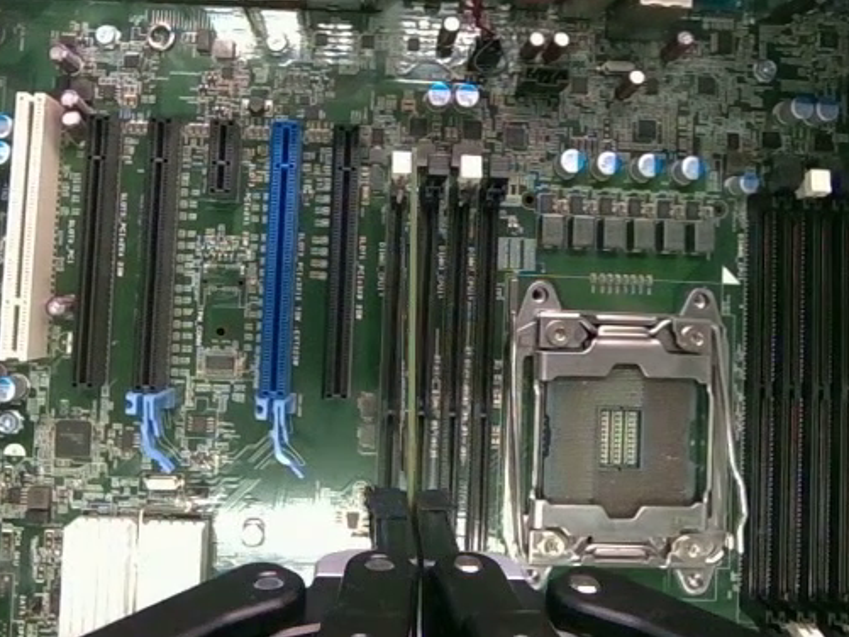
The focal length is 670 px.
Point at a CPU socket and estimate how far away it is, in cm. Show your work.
Pixel: (621, 465)
Edge pixels: (620, 564), (633, 312)
Span in pixels = sqrt((633 - 620)^2 + (564 - 312)^2) = 252 px
Actual span: about 8.3 cm
Distance from the camera = focal length * actual span / span in pixels = 670 * 8.3 / 252 = 22.1 cm
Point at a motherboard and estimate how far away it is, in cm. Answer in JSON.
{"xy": [538, 263], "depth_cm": 22.5}
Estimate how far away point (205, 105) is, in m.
0.225
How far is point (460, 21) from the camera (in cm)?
22.8
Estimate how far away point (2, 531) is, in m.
0.217
